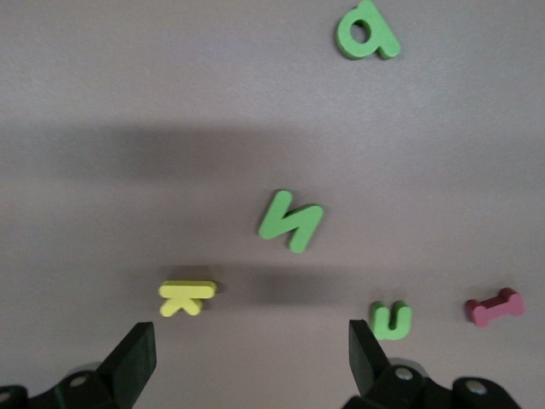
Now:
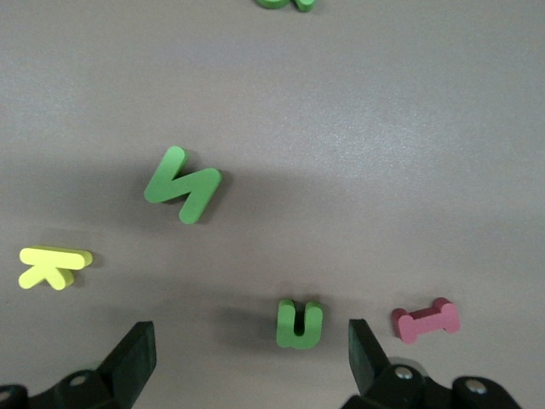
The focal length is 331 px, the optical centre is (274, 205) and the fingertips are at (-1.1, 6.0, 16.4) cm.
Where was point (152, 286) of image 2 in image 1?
[268, 305]
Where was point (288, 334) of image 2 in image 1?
[383, 329]
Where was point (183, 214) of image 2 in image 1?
[293, 245]
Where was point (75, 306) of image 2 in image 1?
[207, 326]
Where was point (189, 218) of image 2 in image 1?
[298, 248]
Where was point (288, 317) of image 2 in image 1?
[383, 317]
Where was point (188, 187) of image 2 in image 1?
[296, 223]
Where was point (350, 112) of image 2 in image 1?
[428, 145]
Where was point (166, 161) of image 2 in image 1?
[276, 203]
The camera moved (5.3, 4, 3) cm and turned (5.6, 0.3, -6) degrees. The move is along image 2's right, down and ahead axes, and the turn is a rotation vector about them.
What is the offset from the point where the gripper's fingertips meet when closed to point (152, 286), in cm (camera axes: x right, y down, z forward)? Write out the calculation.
Match in image 1: (268, 305)
Lens distortion: small
With the camera's turn undone = (268, 305) rotated by (-5.6, -0.3, 6) degrees = (254, 340)
Shift in x = 254 - 152 = 102 px
Pixels from centre = 254 - 274 = -20 px
Depth = (focal length * move right - pixels from centre * move ahead) / shift = (331 * 5.3 - (-20) * 3) / 102 = (1754.3 - (-60)) / 102 = 1814.3 / 102 = 17.8 cm
Right of the camera = (x - centre x) * depth / focal length = (152 - 274) * 17.8 / 331 = -6.6 cm
Down from the camera = (y - centre y) * depth / focal length = (286 - 205) * 17.8 / 331 = 4.4 cm
Offset = (right, down, depth) - fingertips = (-6.6, 4.4, 17.8) - (-1.1, 6.0, 16.4) = (-5.5, -1.6, 1.4) cm
Would closing now pinch that exact spot? no
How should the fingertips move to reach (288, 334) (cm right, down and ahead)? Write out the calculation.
Match in image 1: (383, 329)
Lens distortion: small
With the camera's turn undone = (383, 329) rotated by (-5.6, -0.3, 6) degrees = (370, 378)
Shift in x = 370 - 288 = 82 px
Pixels from centre = 370 - 274 = 96 px
Depth = (focal length * move right - pixels from centre * move ahead) / shift = (331 * 5.3 - 96 * 3) / 82 = (1754.3 - 288) / 82 = 1466.3 / 82 = 17.9 cm
Right of the camera = (x - centre x) * depth / focal length = (288 - 274) * 17.9 / 331 = 0.8 cm
Down from the camera = (y - centre y) * depth / focal length = (334 - 205) * 17.9 / 331 = 7.0 cm
Offset = (right, down, depth) - fingertips = (0.8, 7.0, 17.9) - (-1.1, 6.0, 16.4) = (1.9, 1.0, 1.5) cm
Would closing now pinch that exact spot? maybe
